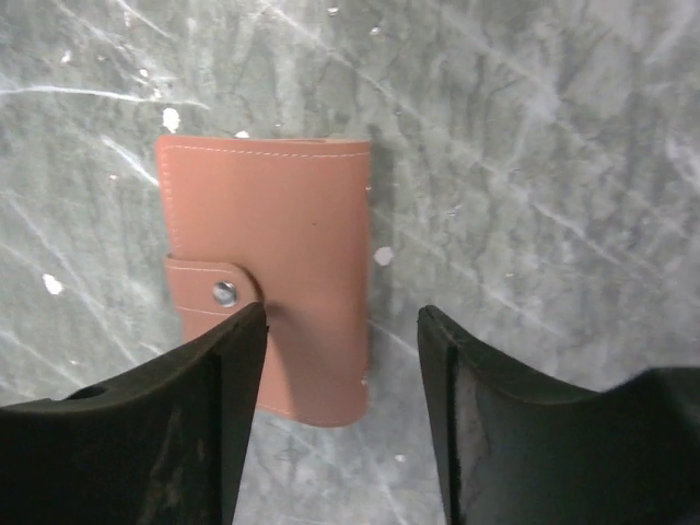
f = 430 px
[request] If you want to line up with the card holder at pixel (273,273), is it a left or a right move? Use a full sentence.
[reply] For alignment with the card holder at pixel (273,273), the direction of travel is left.
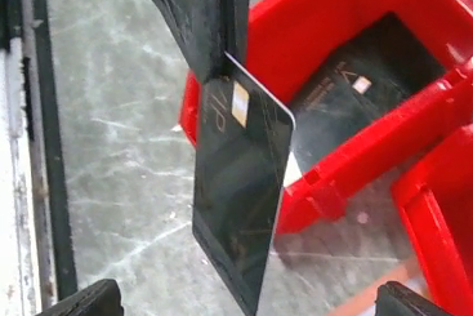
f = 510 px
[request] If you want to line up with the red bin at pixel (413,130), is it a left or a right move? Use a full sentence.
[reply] For alignment with the red bin at pixel (413,130), the direction of travel is right.
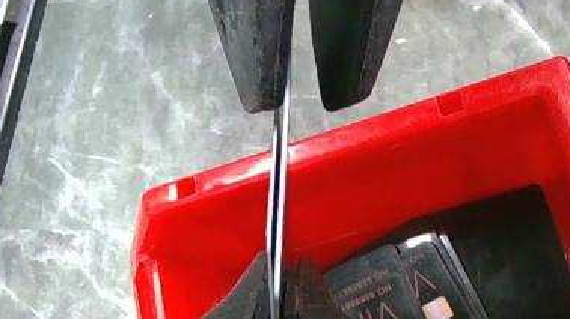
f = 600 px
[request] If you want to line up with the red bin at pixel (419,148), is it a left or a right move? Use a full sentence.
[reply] For alignment with the red bin at pixel (419,148), the direction of travel is right.
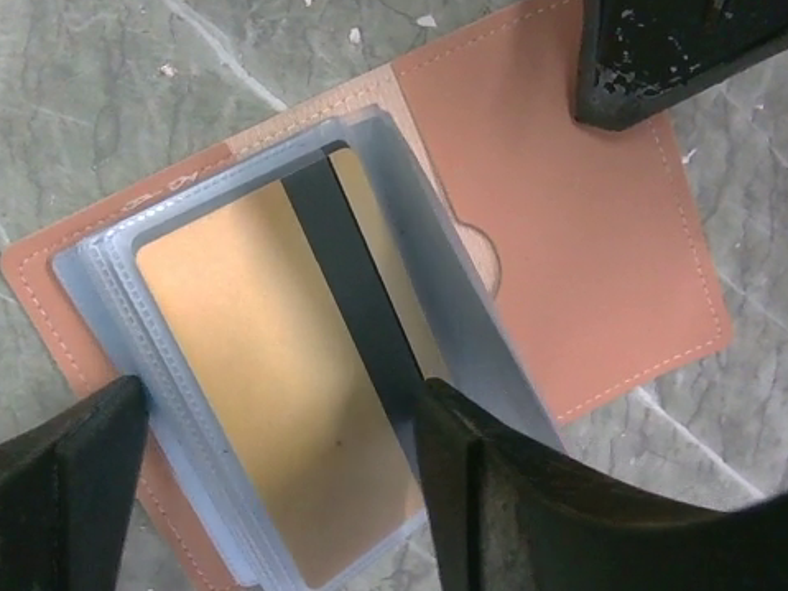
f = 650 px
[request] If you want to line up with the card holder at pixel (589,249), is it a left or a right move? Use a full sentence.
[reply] For alignment with the card holder at pixel (589,249), the direction of travel is right.
